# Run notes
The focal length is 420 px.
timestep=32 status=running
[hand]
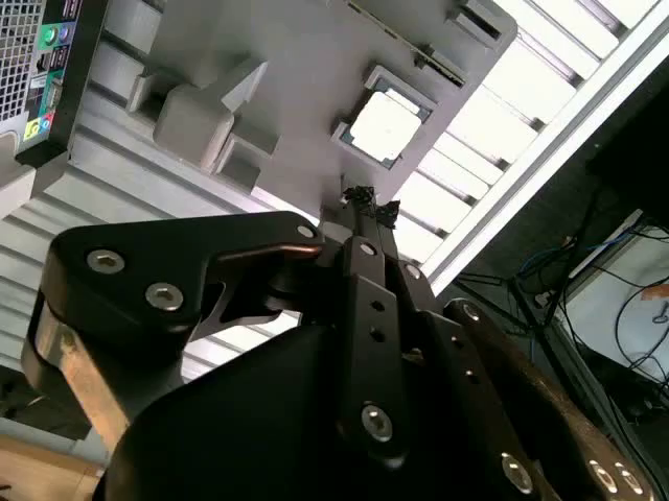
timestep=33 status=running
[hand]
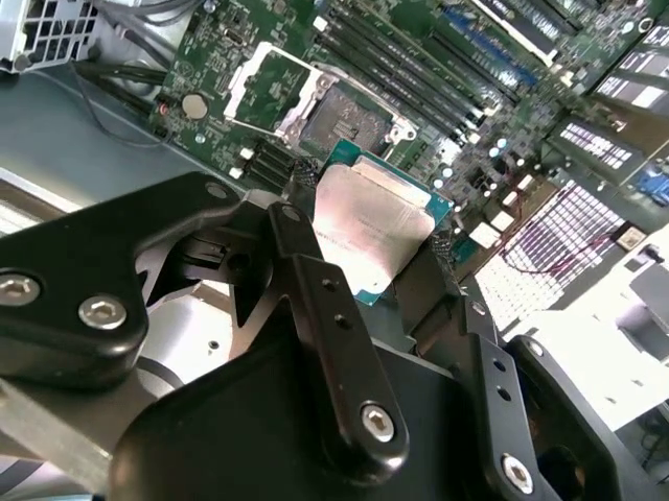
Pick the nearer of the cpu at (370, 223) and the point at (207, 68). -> The cpu at (370, 223) is nearer.
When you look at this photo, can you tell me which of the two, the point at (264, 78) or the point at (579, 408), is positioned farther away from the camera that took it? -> The point at (264, 78), it's more distant.
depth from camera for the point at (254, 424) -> That's 6.1 cm.
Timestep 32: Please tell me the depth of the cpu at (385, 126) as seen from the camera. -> About 31.1 cm.
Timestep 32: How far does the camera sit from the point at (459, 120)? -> The depth is 32.8 cm.
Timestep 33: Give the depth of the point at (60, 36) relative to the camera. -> About 28.4 cm.
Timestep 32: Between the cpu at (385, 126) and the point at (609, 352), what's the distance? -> Around 154.1 cm, point to point.
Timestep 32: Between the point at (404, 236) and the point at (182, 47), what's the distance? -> Just about 23.8 cm.
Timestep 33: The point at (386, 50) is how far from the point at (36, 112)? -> ~25.2 cm
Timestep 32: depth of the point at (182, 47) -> Around 29.8 cm.
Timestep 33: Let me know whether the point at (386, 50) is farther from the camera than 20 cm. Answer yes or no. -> Yes.
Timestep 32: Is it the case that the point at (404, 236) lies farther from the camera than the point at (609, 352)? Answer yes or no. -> No.
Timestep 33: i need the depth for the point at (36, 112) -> Its depth is about 28.1 cm.
